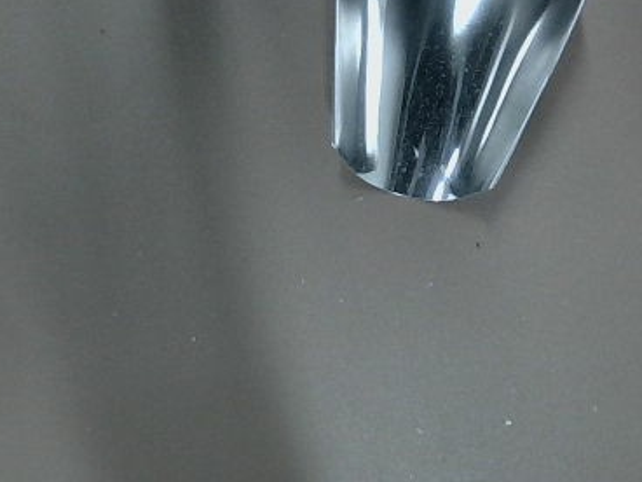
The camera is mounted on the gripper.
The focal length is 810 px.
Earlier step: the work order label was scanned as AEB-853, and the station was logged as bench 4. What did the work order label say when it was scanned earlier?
AEB-853

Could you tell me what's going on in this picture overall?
A shiny, curved metal piece that looks like the end of a scoop reaches in from the top, right of centre. Below it is a plain grey-brown surface dotted with tiny specks, with a soft dark shadow running down the left side. Nothing else is lying on the surface.

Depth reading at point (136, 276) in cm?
The photo places point (136, 276) at a depth of 35.8 centimeters.

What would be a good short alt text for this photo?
A shiny scoop-like metal piece above a plain, speckled grey-brown surface.

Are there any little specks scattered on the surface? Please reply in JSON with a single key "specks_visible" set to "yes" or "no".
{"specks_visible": "yes"}

